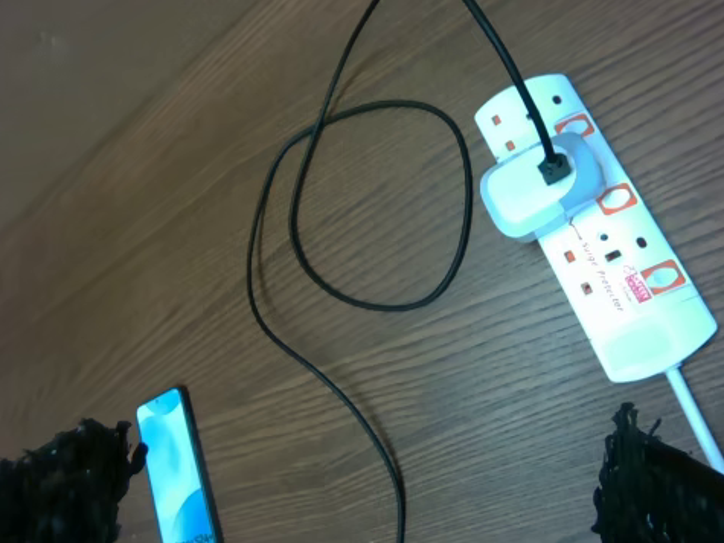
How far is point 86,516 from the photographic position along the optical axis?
8.4 cm

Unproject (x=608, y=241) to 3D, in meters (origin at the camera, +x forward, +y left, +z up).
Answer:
(0.296, -0.150, 0.018)

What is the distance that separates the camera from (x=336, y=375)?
0.41m

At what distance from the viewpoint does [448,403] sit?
0.36m

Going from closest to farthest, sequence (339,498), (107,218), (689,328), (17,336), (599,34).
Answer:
1. (689,328)
2. (599,34)
3. (339,498)
4. (107,218)
5. (17,336)

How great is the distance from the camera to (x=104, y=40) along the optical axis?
50.1 cm

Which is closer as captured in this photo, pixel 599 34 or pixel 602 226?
pixel 602 226

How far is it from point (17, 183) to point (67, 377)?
26.6cm

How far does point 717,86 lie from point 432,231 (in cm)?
20.3

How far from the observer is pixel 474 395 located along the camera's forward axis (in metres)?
0.35

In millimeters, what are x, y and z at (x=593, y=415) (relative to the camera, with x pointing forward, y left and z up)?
(314, -149, -92)

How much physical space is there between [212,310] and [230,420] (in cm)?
10.8

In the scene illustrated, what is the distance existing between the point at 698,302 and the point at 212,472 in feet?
1.39

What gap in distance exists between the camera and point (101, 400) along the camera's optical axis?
1.870 ft

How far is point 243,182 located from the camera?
0.49 metres

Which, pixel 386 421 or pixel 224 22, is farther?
pixel 224 22

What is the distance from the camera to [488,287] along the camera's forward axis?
0.36 metres

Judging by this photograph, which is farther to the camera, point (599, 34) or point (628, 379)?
point (599, 34)

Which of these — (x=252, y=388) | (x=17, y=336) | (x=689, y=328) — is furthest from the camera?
(x=17, y=336)

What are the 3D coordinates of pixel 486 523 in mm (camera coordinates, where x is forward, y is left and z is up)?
(341, -87, -175)

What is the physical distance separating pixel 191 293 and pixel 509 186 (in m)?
0.35

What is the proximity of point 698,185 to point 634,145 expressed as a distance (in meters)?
0.05

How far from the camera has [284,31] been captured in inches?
19.17
